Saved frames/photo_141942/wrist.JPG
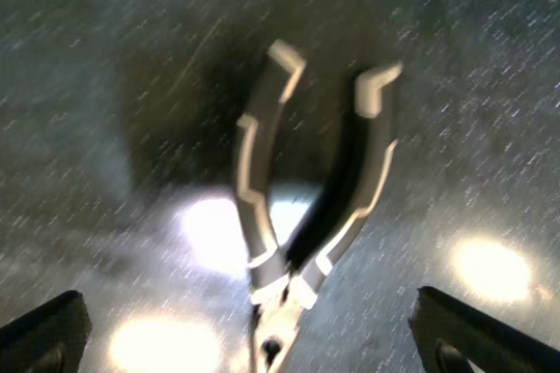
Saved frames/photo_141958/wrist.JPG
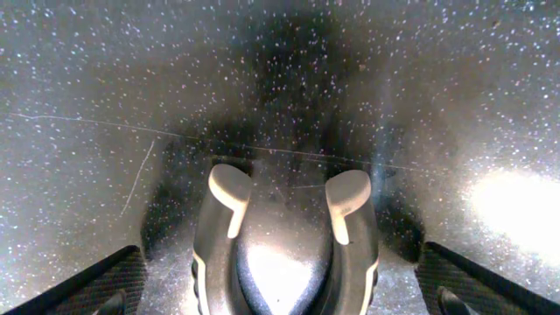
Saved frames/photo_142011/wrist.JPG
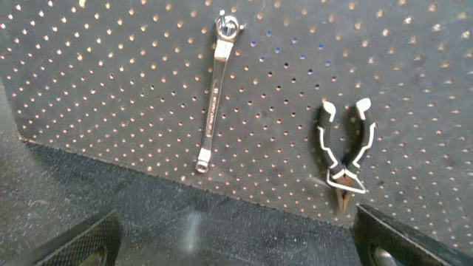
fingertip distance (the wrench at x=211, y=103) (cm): 19.2
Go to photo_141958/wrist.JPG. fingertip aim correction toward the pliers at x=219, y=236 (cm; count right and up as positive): (-1.4, 2.3)
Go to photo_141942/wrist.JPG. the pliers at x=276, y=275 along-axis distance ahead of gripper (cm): 3.6
